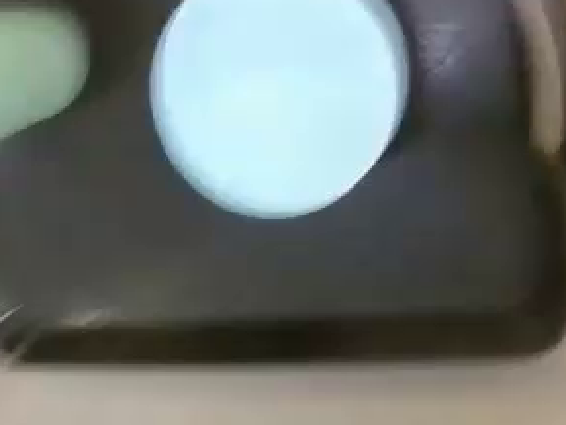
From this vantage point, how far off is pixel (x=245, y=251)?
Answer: 40.7 centimetres
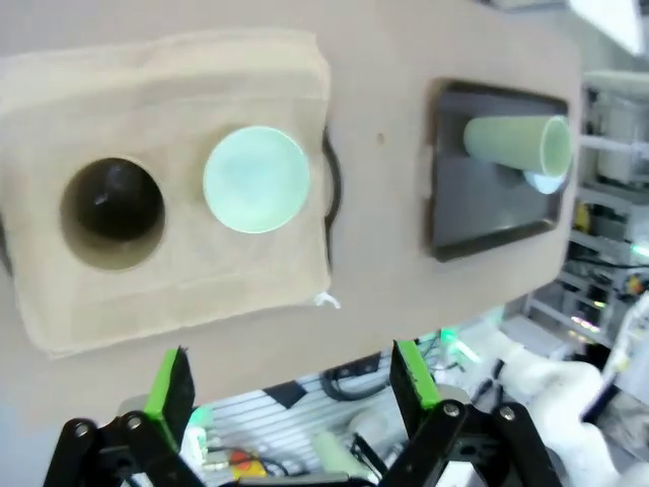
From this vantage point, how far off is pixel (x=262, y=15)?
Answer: 36.9 centimetres
